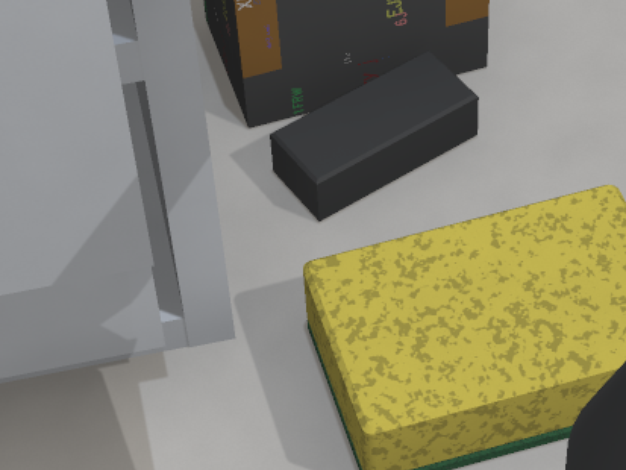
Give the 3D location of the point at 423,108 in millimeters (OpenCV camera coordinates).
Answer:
(41, -47, 707)

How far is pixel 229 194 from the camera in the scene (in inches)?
28.17

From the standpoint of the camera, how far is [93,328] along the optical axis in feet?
2.075

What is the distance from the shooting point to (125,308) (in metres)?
0.628

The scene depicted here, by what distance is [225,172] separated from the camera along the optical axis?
72.3 cm

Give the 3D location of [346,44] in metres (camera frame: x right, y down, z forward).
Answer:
(0.013, -0.072, 0.718)

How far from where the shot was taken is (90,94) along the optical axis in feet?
1.462

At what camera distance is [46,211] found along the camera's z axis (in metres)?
0.473

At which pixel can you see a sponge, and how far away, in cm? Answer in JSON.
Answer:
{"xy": [478, 331], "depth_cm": 62.4}

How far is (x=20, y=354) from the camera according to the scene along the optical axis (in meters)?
0.635

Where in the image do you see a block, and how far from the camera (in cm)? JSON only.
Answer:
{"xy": [375, 135], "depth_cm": 69.9}

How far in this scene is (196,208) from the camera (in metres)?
0.615
